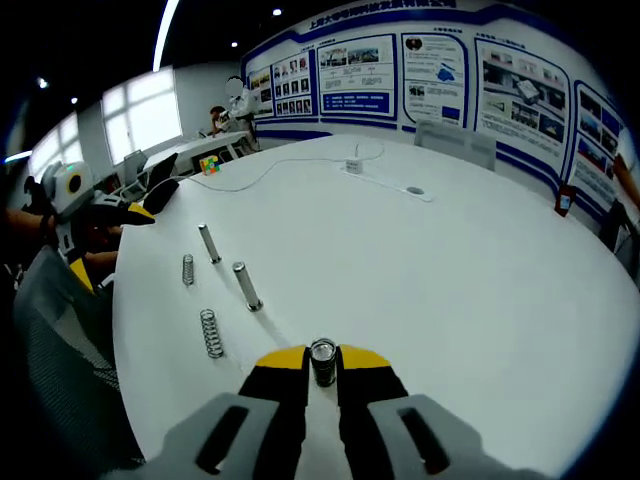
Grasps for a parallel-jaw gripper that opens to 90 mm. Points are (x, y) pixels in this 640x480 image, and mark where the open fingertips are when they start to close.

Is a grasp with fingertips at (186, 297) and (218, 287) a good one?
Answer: No

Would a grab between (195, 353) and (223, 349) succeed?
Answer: No

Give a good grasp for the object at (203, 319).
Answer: [[191, 339], [221, 324]]

